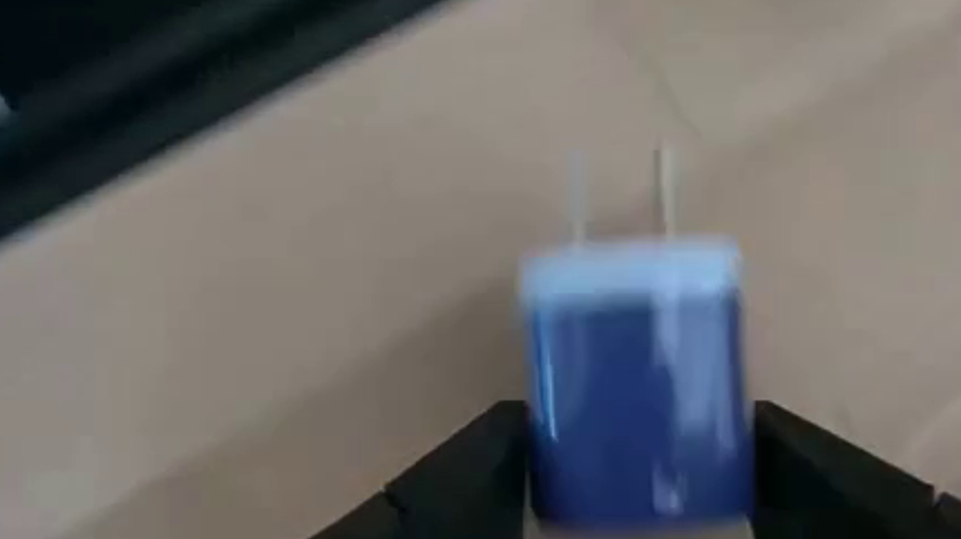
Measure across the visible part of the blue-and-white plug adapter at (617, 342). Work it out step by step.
Actual size ≈ 2.7 cm
Edge pixels: (528, 349), (739, 334)
Apparent size = √((739 − 528)² + (349 − 334)²) = 212 px
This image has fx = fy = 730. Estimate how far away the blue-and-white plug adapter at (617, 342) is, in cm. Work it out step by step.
Depth = focal length × actual size ÷ apparent size = 730 × 2.7 ÷ 212 = 9.3 cm
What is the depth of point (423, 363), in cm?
11.1
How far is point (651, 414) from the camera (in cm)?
8.9
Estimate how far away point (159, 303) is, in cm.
11.0
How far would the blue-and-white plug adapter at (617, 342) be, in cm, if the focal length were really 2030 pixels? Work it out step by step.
Depth = focal length × actual size ÷ apparent size = 2030 × 2.7 ÷ 212 = 25.9 cm
